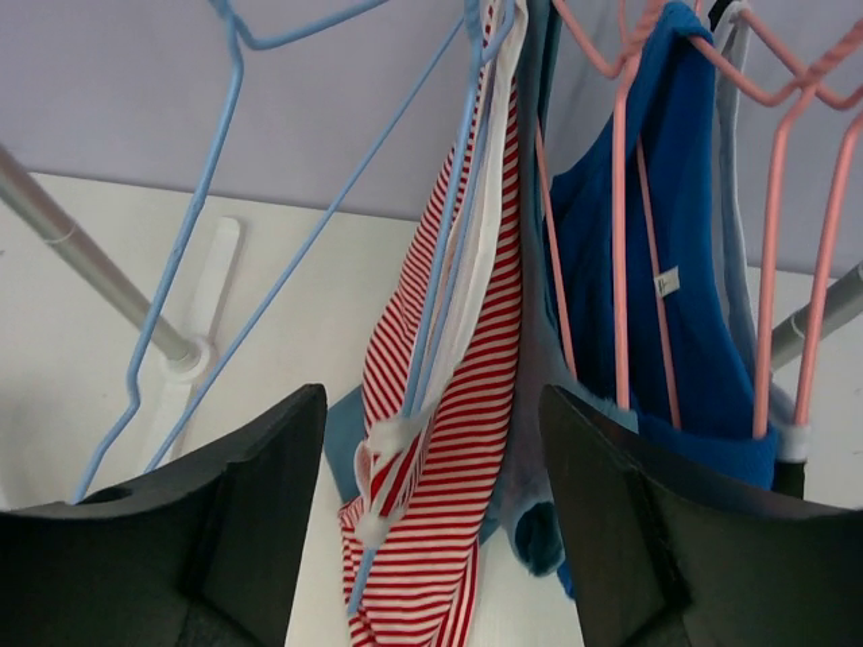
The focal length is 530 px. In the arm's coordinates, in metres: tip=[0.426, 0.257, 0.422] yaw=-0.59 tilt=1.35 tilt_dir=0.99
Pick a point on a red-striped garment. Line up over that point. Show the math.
Red-striped garment: at (421, 587)
Spot straight below the gripper: (439, 536)
Error right in the picture ≈ -0.016 m
Error up in the picture ≈ -0.039 m
Picture right, in the arm's axes = (cos(yaw), sin(yaw)) = (cos(-0.59), sin(-0.59)) = (0.831, -0.556)
Picture up, in the arm's axes = (-sin(yaw), cos(yaw)) = (0.556, 0.831)
Move = error right * picture right + error up * picture up = -0.016 * (0.831, -0.556) + (-0.039) * (0.556, 0.831) = (-0.035, -0.024) m
Goal = tip + move = (0.426, 0.257) + (-0.035, -0.024) = (0.391, 0.233) m
Length of the move = sqrt((-0.035)^2 + (-0.024)^2) = 0.042 m
Lined up to begin with (within 0.02 m)? 0.042 >= 0.02, so no
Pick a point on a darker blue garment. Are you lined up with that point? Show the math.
Darker blue garment: at (669, 107)
Spot straight below the gripper: (439, 536)
Error right in the picture ≈ 0.125 m
Error up in the picture ≈ 0.180 m
Picture right, in the arm's axes = (cos(yaw), sin(yaw)) = (cos(-0.59), sin(-0.59)) = (0.831, -0.556)
Picture up, in the arm's axes = (-sin(yaw), cos(yaw)) = (0.556, 0.831)
Move = error right * picture right + error up * picture up = 0.125 * (0.831, -0.556) + 0.180 * (0.556, 0.831) = (0.204, 0.080) m
Goal = tip + move = (0.426, 0.257) + (0.204, 0.080) = (0.630, 0.337) m
Length of the move = sqrt(0.204^2 + 0.080^2) = 0.219 m
Lined up (within 0.02 m)? 0.219 >= 0.02, so no
